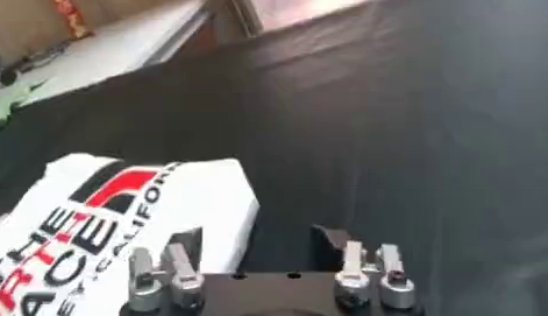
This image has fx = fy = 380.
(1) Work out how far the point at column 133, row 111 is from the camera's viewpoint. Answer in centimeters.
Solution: Approximately 55cm
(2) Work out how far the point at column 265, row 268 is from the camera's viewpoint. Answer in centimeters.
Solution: Approximately 24cm
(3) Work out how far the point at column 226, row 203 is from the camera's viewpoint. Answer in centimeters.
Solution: Approximately 25cm
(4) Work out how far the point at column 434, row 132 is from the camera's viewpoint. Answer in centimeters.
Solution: Approximately 29cm
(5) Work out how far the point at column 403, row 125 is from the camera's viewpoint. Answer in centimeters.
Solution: Approximately 31cm
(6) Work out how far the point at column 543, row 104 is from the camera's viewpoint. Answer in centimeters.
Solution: Approximately 27cm
